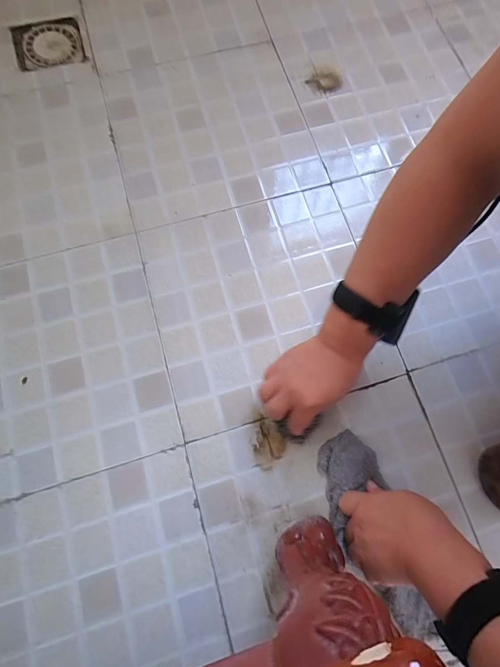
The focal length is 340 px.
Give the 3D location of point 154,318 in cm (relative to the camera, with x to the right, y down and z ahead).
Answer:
(-12.9, -2.2, 47.0)

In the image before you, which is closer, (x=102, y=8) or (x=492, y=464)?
(x=492, y=464)

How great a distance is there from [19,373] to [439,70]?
2.607 feet

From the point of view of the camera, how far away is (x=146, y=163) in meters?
0.530

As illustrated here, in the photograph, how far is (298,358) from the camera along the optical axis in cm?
37.7

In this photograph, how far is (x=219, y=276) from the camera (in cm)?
48.2

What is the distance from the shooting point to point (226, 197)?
1.671 ft

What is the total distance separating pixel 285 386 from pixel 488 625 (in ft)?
0.761

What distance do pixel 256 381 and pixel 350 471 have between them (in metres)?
0.153

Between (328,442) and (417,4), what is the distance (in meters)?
0.776

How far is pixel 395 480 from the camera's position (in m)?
0.421

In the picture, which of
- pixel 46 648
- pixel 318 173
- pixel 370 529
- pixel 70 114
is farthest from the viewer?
pixel 70 114

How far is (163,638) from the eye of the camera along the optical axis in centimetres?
38.6

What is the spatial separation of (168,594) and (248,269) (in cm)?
40.1

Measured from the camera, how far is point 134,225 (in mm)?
509

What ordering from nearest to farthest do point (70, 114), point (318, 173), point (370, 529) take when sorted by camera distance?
point (370, 529)
point (318, 173)
point (70, 114)

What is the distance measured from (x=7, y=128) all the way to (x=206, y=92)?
0.325 m

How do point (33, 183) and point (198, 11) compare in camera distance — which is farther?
point (198, 11)

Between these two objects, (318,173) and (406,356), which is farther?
(318,173)

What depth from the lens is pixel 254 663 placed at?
8.39 inches

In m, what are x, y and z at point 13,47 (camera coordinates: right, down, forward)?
(-0.428, -0.520, 0.620)

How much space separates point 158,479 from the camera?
0.423m

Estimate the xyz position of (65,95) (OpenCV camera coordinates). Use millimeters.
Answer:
(-313, -406, 581)
